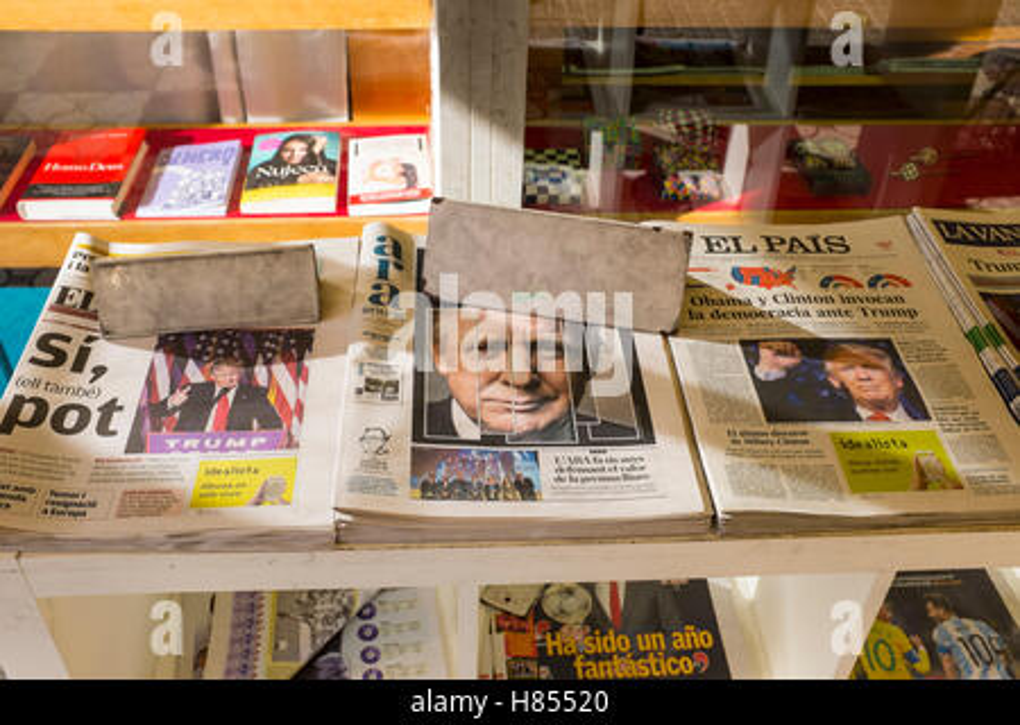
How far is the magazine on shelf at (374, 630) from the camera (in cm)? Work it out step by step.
Endpoints: (296, 672), (453, 672)
Actual size ≈ 20.6 cm
Apparent size = 453 - 296 = 157 px
Focal length ≈ 870 px
Distance = focal length × actual size / apparent size = 870 × 20.6 / 157 = 114.2 cm
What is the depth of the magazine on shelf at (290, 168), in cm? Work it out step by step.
Endpoints: (245, 173), (339, 173)
Actual size ≈ 14.4 cm
Apparent size = 339 - 245 = 94 px
Distance = focal length × actual size / apparent size = 870 × 14.4 / 94 = 133.3 cm
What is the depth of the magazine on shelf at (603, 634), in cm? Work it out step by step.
Endpoints: (478, 632), (755, 632)
Actual size ≈ 36.7 cm
Apparent size = 755 - 478 = 277 px
Distance = focal length × actual size / apparent size = 870 × 36.7 / 277 = 115.3 cm
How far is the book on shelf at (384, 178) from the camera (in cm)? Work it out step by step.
Endpoints: (346, 174), (432, 174)
Actual size ≈ 13.0 cm
Apparent size = 432 - 346 = 86 px
Distance = focal length × actual size / apparent size = 870 × 13.0 / 86 = 131.5 cm
